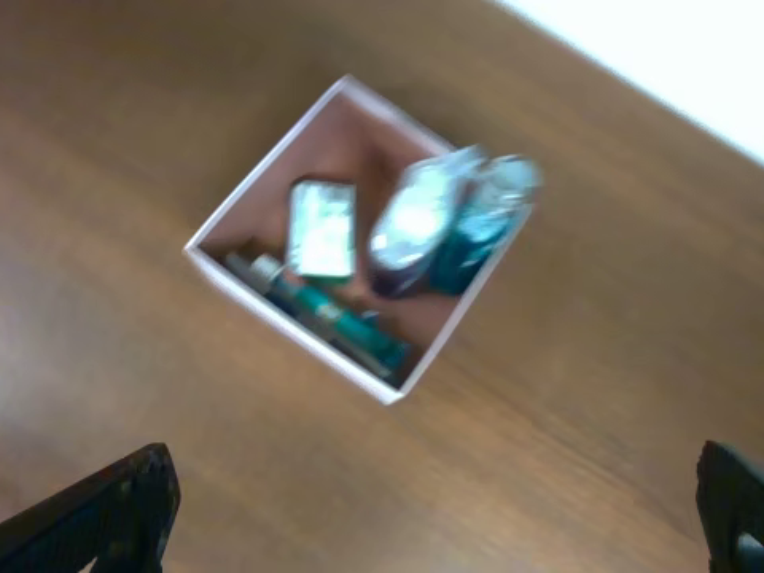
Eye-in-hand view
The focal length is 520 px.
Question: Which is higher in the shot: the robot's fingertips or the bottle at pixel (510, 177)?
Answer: the bottle at pixel (510, 177)

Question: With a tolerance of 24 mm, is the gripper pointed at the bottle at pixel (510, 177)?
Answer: no

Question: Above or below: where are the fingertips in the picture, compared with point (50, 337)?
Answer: below

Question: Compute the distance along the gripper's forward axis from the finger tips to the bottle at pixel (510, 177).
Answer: 26.1 cm

